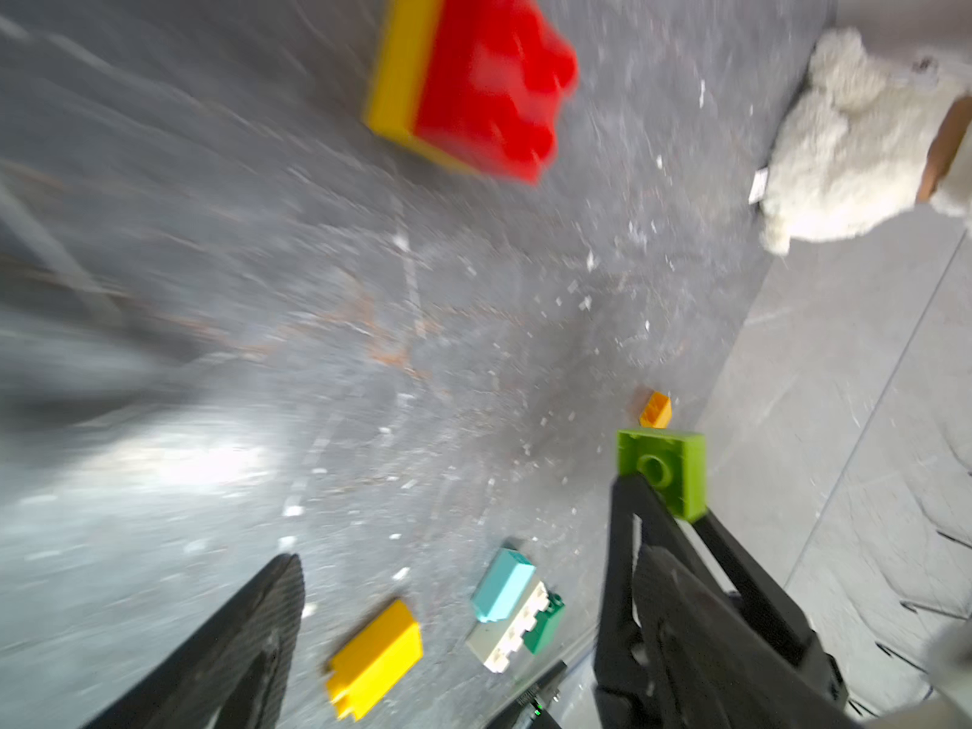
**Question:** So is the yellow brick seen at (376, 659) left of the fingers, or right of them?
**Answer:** Left.

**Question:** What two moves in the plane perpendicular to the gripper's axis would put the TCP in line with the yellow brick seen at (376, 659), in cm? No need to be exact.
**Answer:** 4 centimetres left, 11 centimetres down.

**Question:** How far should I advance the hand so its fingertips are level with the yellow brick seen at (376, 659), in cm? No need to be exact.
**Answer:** 4 centimetres.

